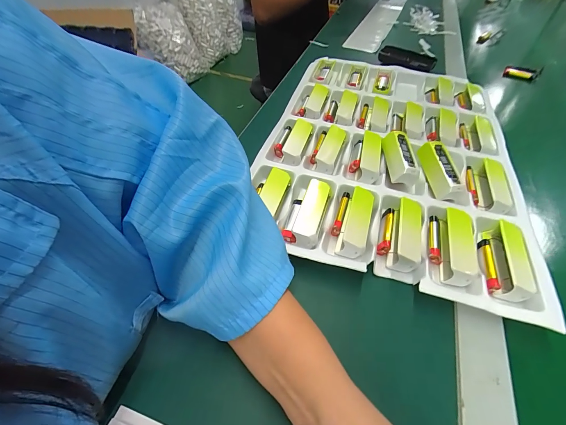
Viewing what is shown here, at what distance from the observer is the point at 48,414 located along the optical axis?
0.157 metres

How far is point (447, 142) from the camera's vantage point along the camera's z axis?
39.6 centimetres

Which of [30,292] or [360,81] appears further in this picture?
[360,81]

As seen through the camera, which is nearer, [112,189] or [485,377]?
[112,189]

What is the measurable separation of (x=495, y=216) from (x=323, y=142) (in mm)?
215

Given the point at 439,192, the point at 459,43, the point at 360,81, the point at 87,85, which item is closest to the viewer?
the point at 87,85

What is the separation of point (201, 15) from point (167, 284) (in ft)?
8.707

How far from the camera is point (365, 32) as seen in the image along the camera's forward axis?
2.444 ft

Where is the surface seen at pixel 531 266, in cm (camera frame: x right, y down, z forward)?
(23.4, 5.0, 27.2)

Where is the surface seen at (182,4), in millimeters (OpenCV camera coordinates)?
(-794, -1634, 2280)

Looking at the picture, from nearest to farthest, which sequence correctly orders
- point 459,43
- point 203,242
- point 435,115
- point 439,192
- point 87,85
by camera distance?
point 87,85
point 203,242
point 439,192
point 435,115
point 459,43

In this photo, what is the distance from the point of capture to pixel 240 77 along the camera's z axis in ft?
7.816

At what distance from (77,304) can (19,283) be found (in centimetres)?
3.5

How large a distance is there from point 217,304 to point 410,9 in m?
0.986

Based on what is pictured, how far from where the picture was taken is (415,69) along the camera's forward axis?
1.784 ft

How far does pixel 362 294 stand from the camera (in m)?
0.278

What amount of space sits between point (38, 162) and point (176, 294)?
14.4cm

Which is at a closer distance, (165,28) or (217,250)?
(217,250)

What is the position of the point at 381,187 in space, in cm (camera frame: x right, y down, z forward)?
(11.4, -2.9, 33.6)

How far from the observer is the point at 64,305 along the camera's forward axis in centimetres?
15.7

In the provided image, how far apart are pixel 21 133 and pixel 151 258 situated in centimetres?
10.7

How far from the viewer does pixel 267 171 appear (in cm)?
36.0

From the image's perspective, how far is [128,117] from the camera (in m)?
0.190
